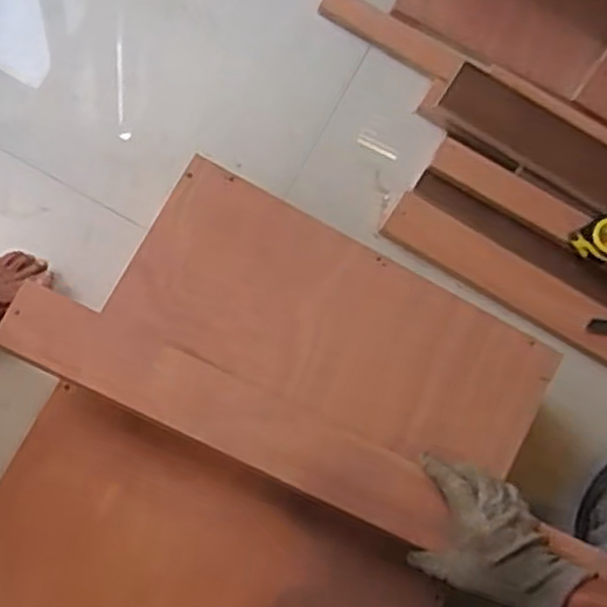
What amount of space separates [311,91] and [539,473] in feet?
1.936

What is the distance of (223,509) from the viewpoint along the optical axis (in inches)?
33.54

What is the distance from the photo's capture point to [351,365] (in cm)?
92.7

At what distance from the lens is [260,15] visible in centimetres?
115.7

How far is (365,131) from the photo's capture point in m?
1.146

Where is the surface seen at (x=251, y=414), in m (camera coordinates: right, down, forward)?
(-0.057, 0.114, 0.805)

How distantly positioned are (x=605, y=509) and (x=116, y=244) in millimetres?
693

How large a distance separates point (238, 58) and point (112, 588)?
737 millimetres

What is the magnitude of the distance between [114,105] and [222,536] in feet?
2.063

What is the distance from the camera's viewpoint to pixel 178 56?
3.695 ft

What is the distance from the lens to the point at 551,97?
1.199 m

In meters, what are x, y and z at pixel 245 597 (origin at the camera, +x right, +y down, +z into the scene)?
(-0.065, 0.314, 0.841)

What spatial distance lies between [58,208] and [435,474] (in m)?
0.595

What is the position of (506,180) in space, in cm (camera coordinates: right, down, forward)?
(25.6, -16.2, 114.4)

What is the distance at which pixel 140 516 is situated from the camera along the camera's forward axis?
832mm

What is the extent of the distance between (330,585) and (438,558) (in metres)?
0.133

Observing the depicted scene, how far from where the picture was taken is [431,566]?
797 mm

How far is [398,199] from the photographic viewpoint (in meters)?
1.141
